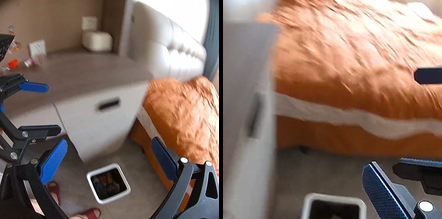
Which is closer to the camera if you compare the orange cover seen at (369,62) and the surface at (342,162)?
The nearer one is the orange cover seen at (369,62).
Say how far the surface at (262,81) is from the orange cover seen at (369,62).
The distance is about 25.8 inches.
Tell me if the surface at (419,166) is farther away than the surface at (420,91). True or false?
false
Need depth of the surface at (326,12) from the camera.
Close to 48.4 inches.
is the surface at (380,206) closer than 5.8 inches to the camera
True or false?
true
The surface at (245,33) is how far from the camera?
About 12.1 inches.
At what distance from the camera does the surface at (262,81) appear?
I'd say 10.1 inches.
